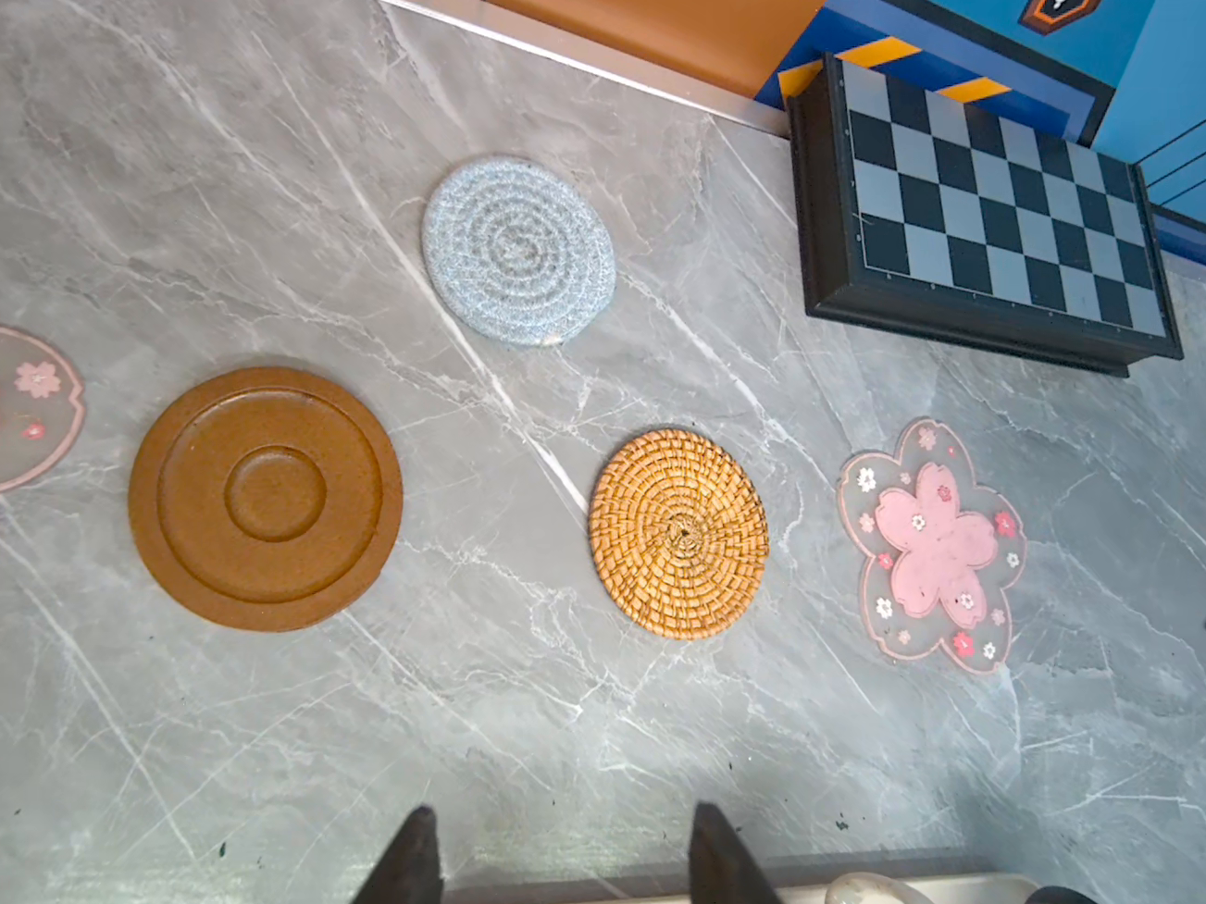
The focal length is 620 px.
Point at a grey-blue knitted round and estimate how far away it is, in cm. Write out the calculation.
Location: (516, 245)
Edges: (445, 180), (584, 326)
Span in the image = sqrt((584 - 445)^2 + (326 - 180)^2) = 202 px
True span ≈ 10.3 cm
Distance = focal length * true span / span in the image = 620 * 10.3 / 202 = 31.6 cm
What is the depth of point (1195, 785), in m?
0.437
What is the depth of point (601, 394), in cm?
34.6
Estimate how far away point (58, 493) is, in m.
0.255
